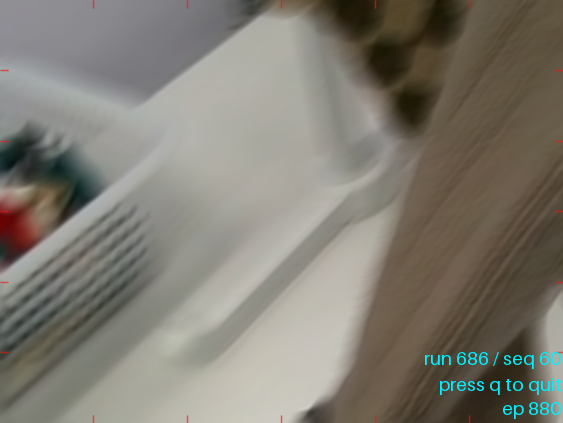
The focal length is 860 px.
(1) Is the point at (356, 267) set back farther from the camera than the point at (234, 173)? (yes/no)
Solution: no
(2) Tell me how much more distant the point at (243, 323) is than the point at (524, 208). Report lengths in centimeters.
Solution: 45.5 cm
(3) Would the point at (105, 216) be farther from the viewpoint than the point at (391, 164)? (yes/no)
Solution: no
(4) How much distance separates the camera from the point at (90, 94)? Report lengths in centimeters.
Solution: 59.8 cm
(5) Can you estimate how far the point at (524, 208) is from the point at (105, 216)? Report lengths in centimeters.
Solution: 45.5 cm
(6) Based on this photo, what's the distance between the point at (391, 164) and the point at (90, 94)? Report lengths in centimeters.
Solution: 21.5 cm
